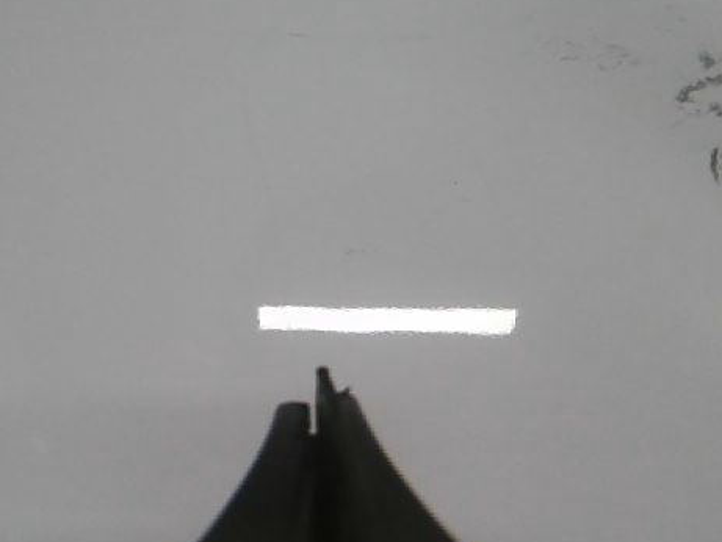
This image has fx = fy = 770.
camera to the surface at column 5, row 278 distance pls
In millimetres, please. Return JSON.
=> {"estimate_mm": 327}
Say how much deeper the surface at column 204, row 85 sits than the surface at column 353, row 470. In millimetres, please. Return JSON.
=> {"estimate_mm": 249}
How far apart are the surface at column 353, row 470 and the surface at column 46, row 309 in real space, point to point in millimetres? Return JSON.
=> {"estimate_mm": 271}
Say whether the surface at column 46, row 309 is located less than 600 millimeters from the camera that shot this. Return JSON.
=> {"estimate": true}
what depth is the surface at column 647, row 226 at
In millimetres, please. Return JSON.
=> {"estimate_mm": 338}
Give the depth of the surface at column 531, row 90 relative to the camera. In millimetres, please. Return JSON.
=> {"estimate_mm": 344}
